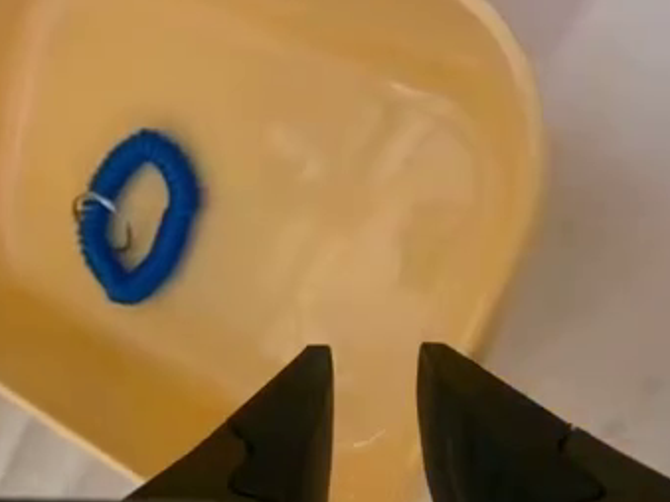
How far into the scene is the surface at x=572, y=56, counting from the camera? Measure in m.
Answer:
0.168
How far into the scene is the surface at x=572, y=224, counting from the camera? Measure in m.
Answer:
0.172
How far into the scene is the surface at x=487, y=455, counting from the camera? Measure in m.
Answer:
0.071
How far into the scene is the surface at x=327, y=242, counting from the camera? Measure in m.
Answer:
0.198
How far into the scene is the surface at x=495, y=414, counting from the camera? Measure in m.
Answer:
0.078
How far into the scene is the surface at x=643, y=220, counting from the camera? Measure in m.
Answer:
0.167
